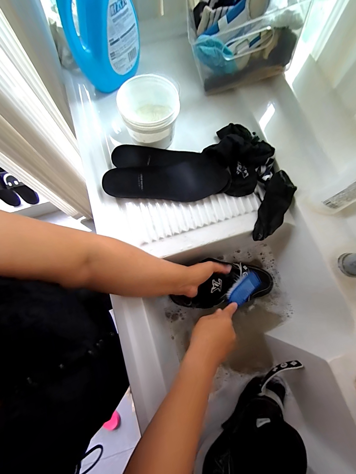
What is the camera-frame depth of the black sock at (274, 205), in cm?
45.5
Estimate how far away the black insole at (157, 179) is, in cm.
45.3
